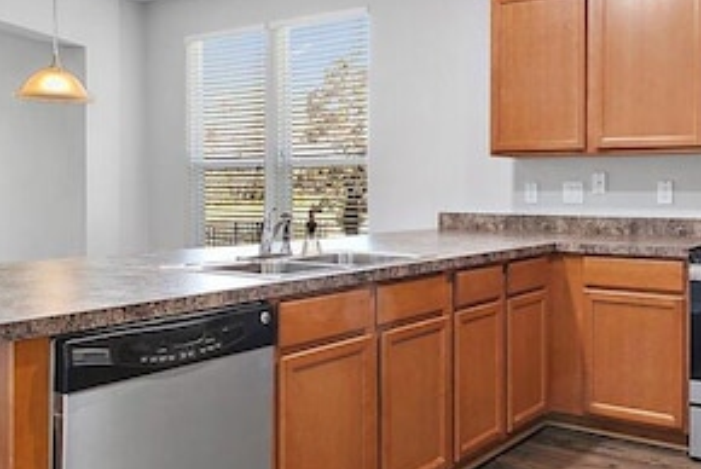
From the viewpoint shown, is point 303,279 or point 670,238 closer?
point 303,279

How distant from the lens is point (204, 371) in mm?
2138

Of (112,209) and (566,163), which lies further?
(112,209)

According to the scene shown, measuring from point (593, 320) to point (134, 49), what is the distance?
15.4 ft

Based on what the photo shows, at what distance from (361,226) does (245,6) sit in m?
1.94

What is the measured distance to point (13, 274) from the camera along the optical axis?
8.56ft

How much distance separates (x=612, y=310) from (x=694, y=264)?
46 centimetres

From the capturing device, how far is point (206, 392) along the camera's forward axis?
84.6 inches

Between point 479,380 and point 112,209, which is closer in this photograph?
point 479,380

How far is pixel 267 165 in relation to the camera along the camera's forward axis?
19.4 feet

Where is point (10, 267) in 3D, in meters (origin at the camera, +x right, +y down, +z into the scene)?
(-1.08, 0.10, 2.80)

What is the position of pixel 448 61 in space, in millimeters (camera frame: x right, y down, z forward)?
(604, -1046, 4778)

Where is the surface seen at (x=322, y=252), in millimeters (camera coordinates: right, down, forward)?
(-102, 75, 3434)

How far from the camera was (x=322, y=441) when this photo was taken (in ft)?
8.30

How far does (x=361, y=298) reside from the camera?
266 centimetres

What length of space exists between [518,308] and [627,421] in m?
0.77

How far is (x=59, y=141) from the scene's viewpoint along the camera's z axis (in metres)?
7.09

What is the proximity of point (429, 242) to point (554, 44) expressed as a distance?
1222mm

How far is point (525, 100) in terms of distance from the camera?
13.5 feet

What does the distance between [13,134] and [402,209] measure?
4.32 m

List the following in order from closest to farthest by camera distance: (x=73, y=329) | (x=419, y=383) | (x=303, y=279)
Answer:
(x=73, y=329) < (x=303, y=279) < (x=419, y=383)

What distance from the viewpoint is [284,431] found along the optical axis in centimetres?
239

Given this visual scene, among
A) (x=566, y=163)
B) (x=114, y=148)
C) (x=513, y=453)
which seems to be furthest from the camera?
(x=114, y=148)
